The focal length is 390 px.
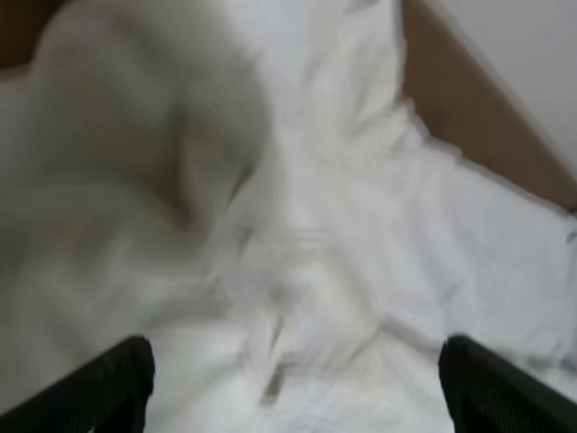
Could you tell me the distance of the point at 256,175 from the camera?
22.0 centimetres

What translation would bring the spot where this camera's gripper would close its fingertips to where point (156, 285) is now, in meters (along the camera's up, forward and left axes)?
(0.002, 0.086, 0.062)

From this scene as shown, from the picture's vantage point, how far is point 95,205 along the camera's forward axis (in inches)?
6.64

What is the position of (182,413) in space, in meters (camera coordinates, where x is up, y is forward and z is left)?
(-0.092, 0.183, 0.050)

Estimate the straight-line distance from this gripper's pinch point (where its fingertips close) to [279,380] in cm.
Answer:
13.5

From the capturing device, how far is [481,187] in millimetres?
374

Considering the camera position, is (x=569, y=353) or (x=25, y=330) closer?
(x=25, y=330)

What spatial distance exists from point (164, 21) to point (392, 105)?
0.579 ft

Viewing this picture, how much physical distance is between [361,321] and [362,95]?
15.8cm

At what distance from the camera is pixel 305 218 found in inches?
9.38

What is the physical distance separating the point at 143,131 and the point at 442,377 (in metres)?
0.159

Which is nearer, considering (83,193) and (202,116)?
(83,193)

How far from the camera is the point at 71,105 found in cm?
16.6

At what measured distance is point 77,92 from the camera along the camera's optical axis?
0.168m

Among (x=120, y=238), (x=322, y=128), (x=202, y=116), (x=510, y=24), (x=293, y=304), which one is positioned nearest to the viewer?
(x=120, y=238)

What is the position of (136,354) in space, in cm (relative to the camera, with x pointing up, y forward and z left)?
(-3.0, 8.7, 3.4)

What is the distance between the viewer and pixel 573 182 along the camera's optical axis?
1.745 ft

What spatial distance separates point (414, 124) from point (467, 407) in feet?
0.875

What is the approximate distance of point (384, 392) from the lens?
267 millimetres

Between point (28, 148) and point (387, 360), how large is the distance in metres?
0.245

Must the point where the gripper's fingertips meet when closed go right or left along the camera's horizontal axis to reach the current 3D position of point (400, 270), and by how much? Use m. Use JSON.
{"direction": "right", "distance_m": 0.082}

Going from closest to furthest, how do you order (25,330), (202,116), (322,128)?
1. (25,330)
2. (202,116)
3. (322,128)

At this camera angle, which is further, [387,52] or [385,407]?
[387,52]

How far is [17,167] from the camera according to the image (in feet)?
0.502

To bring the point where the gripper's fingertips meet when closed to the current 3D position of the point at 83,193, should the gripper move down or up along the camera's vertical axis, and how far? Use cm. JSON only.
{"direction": "up", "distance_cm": 4.4}

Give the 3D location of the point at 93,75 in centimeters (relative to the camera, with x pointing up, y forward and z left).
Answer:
(6.2, 17.2, 8.6)

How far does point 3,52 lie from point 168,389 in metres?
0.156
